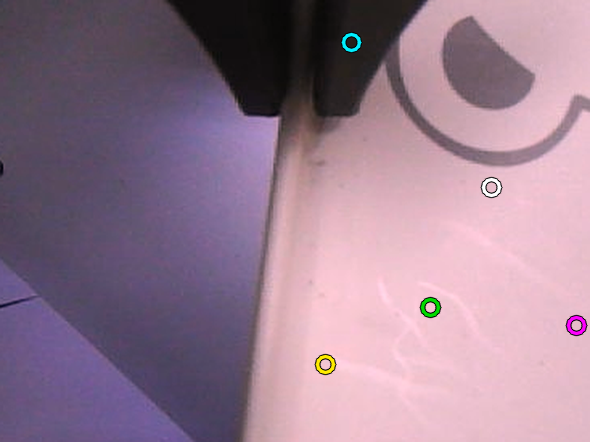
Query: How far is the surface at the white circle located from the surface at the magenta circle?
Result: 28 mm
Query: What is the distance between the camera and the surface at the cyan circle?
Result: 93 mm
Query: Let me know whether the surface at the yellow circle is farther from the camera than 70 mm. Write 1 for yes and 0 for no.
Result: 1
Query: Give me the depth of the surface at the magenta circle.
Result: 137 mm
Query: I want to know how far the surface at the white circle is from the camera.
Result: 138 mm
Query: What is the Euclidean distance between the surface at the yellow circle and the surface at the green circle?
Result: 20 mm
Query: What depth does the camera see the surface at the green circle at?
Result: 134 mm
